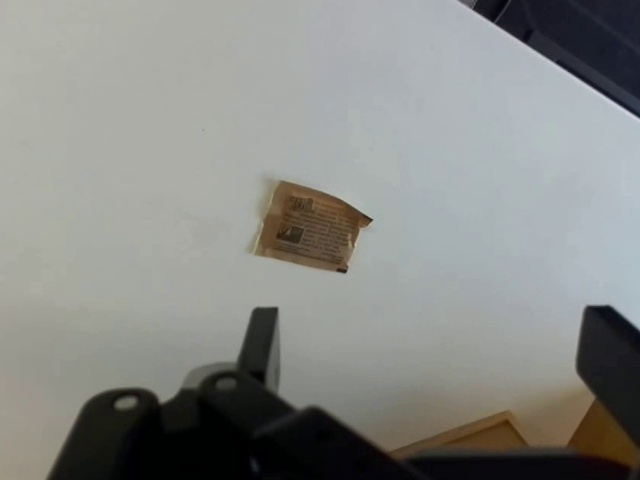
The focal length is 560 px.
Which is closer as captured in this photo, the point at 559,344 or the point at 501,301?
the point at 501,301

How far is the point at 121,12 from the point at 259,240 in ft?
0.458

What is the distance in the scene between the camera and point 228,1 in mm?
276

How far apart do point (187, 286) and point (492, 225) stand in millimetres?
202

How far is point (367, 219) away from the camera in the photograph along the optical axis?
0.346 metres

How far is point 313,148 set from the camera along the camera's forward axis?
32.0 centimetres

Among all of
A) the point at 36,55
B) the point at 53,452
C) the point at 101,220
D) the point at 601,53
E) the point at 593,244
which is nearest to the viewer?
the point at 36,55

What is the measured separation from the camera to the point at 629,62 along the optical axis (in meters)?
1.355

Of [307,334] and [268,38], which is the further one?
[307,334]

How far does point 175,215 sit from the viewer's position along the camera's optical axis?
1.042 feet

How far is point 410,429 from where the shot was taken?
1.453 feet

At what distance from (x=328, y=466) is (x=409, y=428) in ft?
1.256

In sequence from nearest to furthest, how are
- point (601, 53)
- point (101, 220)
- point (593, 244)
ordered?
point (101, 220)
point (593, 244)
point (601, 53)

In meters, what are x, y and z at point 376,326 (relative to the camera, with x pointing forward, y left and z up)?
(0.388, -0.039, -0.061)

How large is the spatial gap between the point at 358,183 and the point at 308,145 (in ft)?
0.131

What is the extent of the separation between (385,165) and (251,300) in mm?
118

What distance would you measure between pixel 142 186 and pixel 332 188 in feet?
0.351

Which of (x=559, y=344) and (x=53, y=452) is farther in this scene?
(x=559, y=344)

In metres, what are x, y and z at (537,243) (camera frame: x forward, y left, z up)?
(0.390, -0.152, -0.002)

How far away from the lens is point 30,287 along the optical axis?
31.5 centimetres

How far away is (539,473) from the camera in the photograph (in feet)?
0.297

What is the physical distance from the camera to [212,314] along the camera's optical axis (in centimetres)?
35.2

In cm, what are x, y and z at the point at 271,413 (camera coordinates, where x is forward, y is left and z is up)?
(10.1, 0.9, -3.2)
